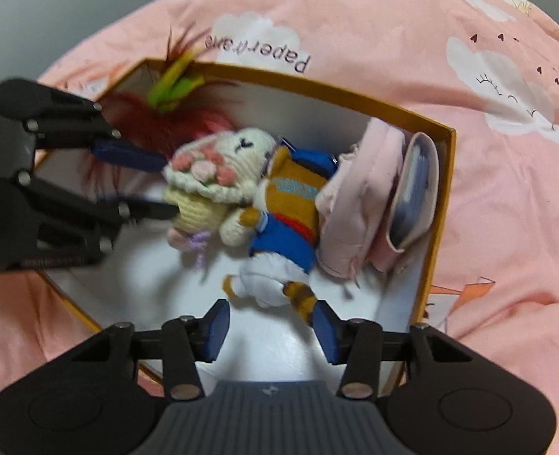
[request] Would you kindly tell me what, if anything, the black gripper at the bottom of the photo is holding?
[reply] It doesn't appear to be holding anything, as its jaws are open with a gap between them.
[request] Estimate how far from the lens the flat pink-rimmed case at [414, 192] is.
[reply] 0.162 m
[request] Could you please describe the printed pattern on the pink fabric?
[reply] It has white cloud-like shapes printed on it, some with small face-like markings.
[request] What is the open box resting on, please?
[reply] Pink printed fabric
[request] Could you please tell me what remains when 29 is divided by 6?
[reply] The remainder is 5, because 6 times 4 is 24.
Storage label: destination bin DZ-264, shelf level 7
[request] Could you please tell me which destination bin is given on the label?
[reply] Bin DZ-264
